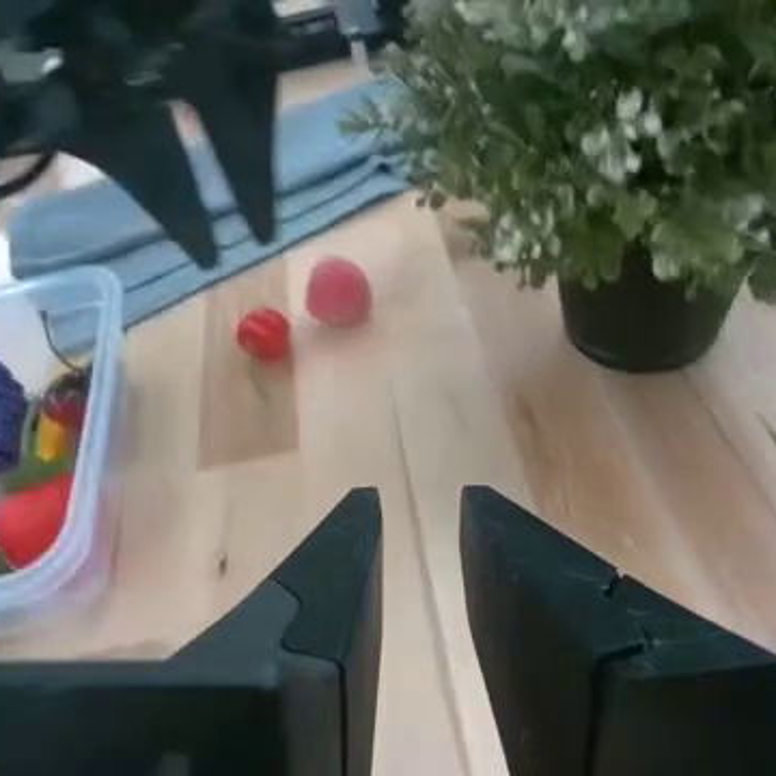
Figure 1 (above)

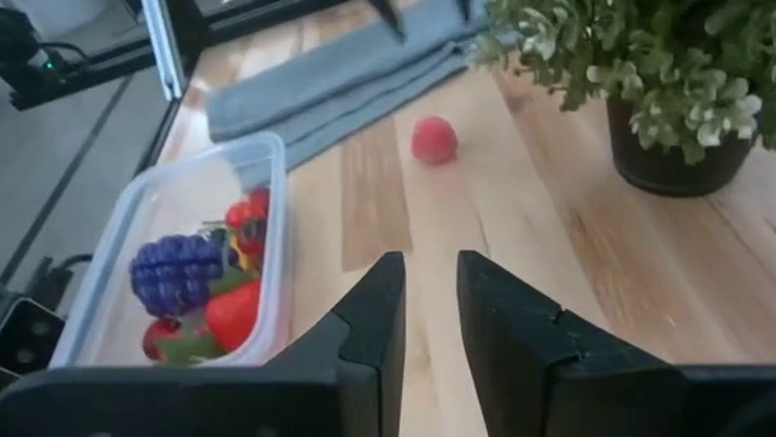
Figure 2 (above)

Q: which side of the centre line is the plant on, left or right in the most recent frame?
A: right
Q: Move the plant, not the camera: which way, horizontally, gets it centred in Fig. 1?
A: left
